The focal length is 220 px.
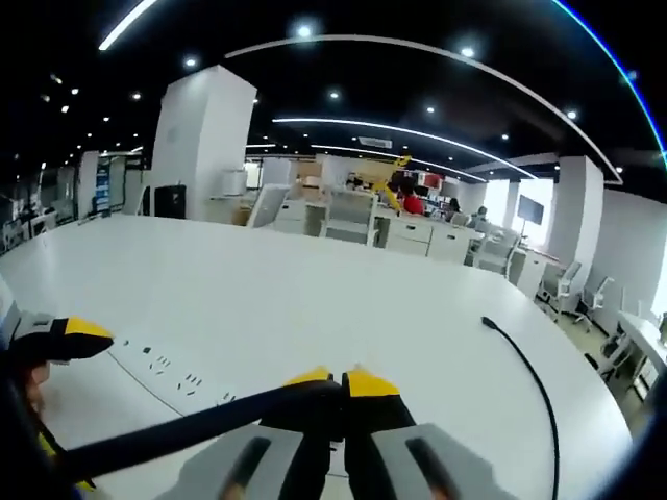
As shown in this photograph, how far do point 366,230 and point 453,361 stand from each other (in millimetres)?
1856

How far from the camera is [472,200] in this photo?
5386mm

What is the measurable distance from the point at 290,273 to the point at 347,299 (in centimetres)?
13.1

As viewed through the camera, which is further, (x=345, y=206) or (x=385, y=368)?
(x=345, y=206)

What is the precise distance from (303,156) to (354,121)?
64.60 inches

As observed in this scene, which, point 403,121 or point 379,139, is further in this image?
point 379,139

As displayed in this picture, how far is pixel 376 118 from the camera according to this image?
159.33 inches

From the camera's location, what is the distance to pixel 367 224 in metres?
2.021

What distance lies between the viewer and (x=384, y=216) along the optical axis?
2.043m

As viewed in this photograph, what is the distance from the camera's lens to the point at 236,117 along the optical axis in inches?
92.27

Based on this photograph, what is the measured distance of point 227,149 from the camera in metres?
2.442

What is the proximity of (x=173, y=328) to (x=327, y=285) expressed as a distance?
0.851ft

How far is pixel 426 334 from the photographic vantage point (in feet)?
0.908

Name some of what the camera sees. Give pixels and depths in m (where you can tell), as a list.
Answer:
- black cable [177, 429]
- white pillar [203, 146]: 1.991 m
- strip [164, 360]: 0.154 m

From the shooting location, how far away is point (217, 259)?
42.4cm

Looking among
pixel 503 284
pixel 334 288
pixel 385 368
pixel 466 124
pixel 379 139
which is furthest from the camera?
pixel 379 139

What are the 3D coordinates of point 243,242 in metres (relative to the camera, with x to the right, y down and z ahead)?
(-0.258, -0.062, 0.573)

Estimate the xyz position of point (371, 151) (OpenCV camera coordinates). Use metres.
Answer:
(0.955, -3.058, 5.364)
